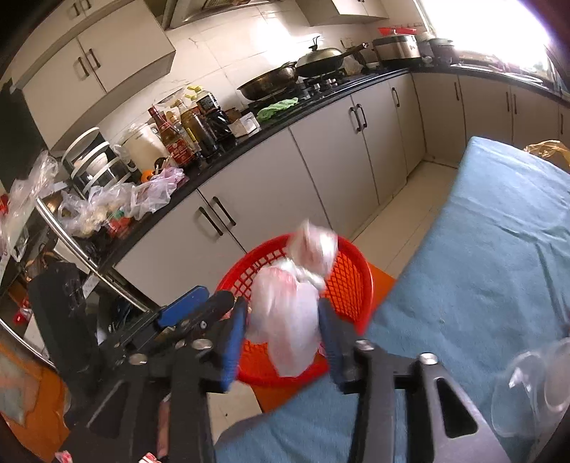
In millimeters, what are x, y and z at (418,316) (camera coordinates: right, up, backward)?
(123, -63, -160)

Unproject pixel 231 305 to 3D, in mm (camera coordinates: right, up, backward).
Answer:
(-41, -50, -173)

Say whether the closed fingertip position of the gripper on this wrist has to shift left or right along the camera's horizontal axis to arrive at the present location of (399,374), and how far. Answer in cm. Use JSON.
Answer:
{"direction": "right", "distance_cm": 4.2}

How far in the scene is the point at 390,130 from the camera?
39.93 inches

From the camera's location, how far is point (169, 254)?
26.19 inches

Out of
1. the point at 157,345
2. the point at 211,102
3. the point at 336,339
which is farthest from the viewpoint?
the point at 211,102

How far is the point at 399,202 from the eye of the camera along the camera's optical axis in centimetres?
124.2

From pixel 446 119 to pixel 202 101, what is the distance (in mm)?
1501

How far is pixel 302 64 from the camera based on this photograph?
90.2 cm

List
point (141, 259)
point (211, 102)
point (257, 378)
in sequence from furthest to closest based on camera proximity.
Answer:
point (211, 102) → point (141, 259) → point (257, 378)

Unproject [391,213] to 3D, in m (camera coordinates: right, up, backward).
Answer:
(0.680, 0.197, -1.211)

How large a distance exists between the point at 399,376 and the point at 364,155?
3.648 feet

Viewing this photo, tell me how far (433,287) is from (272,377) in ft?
0.57

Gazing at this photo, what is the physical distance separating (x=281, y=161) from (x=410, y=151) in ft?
3.43

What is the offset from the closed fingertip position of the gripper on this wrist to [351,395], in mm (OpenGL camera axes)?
(56, -86, -11)

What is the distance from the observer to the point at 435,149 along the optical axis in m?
1.24

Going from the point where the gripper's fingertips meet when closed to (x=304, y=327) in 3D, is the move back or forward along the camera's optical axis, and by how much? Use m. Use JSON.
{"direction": "back", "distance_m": 0.030}

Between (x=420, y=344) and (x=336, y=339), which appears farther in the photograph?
(x=420, y=344)

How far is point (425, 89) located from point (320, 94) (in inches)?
35.81

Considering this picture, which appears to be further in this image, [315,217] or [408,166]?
[408,166]

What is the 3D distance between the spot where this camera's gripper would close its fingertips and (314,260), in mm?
34

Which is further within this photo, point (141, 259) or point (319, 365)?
point (141, 259)

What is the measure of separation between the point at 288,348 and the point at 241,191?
2.231 feet

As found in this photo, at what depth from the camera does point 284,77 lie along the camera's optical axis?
0.75 meters

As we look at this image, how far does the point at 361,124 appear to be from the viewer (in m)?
0.88

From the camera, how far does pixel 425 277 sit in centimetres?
18.0

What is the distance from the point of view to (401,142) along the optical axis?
3.649 feet
